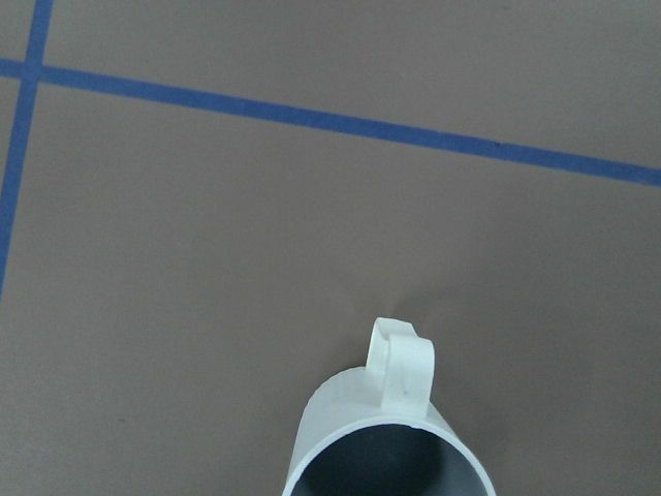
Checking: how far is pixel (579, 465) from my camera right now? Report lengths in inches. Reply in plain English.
Its depth is about 11.0 inches.
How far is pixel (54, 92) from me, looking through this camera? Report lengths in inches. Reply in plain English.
About 11.2 inches from the camera.
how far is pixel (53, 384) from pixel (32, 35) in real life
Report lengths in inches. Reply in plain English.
Roughly 8.1 inches.
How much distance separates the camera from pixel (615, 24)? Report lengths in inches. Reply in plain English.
I'd estimate 11.3 inches.
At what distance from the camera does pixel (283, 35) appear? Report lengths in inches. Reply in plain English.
About 11.2 inches.
